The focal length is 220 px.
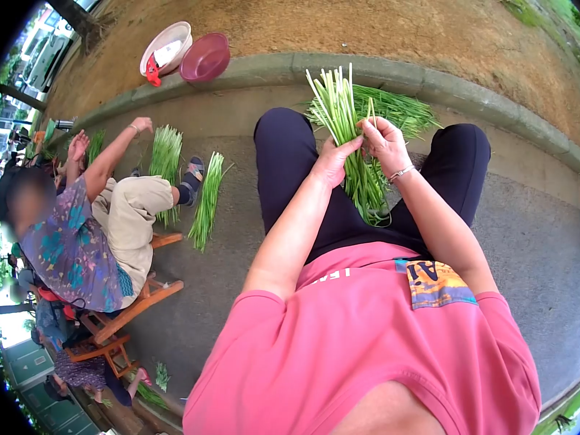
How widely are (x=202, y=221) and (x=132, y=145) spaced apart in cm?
75.2

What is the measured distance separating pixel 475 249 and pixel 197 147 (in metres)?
1.12

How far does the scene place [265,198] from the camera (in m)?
0.46

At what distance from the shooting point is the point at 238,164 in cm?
94.0

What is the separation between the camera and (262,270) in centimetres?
32.2

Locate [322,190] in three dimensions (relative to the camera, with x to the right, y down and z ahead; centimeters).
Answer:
(5.6, -4.7, 38.3)

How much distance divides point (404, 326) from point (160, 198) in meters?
0.79

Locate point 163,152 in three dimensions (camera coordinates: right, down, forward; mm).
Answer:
(-657, -333, 984)

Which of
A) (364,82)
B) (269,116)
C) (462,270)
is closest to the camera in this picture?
(462,270)

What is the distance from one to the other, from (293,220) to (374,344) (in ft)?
0.74

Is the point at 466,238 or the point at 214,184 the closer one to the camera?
the point at 466,238

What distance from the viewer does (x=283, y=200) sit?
43.4 centimetres

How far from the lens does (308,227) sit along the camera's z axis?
14.35 inches

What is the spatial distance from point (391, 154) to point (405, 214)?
14.4cm

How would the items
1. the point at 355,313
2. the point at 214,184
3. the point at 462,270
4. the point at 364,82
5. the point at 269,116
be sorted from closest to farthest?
the point at 355,313
the point at 462,270
the point at 269,116
the point at 364,82
the point at 214,184

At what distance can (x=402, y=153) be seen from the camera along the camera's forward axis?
1.019 feet

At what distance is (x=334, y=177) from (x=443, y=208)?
19.6 cm

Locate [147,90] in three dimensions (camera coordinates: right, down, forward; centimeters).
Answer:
(-81.8, -71.0, 91.7)

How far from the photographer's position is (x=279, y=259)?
333 mm

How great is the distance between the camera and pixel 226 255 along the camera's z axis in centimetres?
95.9

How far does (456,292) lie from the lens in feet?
0.61

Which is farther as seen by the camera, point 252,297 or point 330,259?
point 330,259

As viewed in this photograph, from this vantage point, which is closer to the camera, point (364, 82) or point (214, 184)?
point (364, 82)
